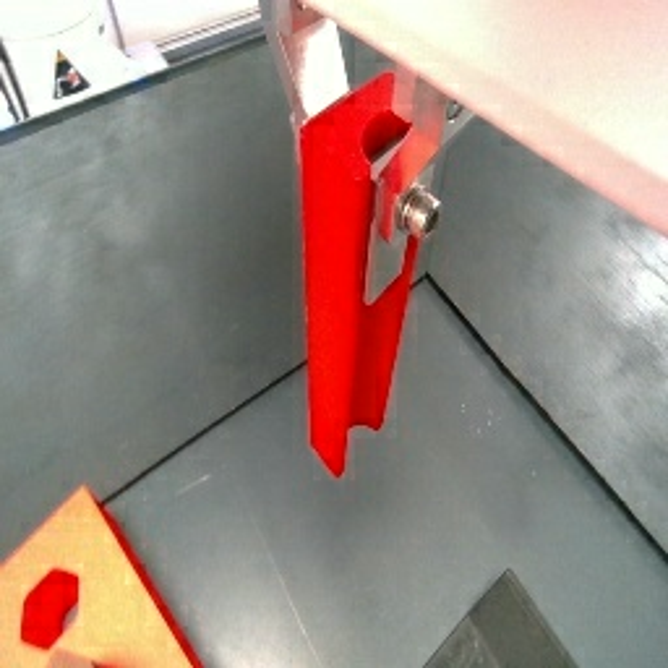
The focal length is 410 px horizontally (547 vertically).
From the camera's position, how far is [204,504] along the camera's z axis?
0.330 meters

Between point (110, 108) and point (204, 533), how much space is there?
25.4 cm

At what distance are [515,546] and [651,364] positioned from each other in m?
0.154

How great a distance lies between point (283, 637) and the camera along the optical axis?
0.942ft

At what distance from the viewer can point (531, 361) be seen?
373 millimetres

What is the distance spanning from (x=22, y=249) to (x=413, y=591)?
33.8 centimetres

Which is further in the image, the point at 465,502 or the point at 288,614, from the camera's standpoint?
the point at 465,502

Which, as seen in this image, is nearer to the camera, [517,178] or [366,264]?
[366,264]

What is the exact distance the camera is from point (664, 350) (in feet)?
1.044

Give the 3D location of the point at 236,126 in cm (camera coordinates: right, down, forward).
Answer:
(-7.6, -13.3, 34.3)

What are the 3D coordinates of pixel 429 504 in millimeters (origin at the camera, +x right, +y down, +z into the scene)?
(84, 103, 333)

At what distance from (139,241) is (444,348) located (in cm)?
28.5

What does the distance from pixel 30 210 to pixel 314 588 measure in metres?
0.290

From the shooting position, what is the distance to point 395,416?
0.370 meters

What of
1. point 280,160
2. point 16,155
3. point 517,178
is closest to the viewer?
point 16,155

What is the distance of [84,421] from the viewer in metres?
0.312

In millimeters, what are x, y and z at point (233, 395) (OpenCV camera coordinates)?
(-82, 39, 360)

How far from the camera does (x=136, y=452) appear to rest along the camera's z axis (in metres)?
0.330

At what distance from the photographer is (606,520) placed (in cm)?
32.8

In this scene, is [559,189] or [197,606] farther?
[559,189]

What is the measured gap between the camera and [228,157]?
0.342 meters

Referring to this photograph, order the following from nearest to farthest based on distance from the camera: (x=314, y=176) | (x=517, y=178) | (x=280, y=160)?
(x=314, y=176) < (x=280, y=160) < (x=517, y=178)

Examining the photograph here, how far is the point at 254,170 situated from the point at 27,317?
0.627 feet
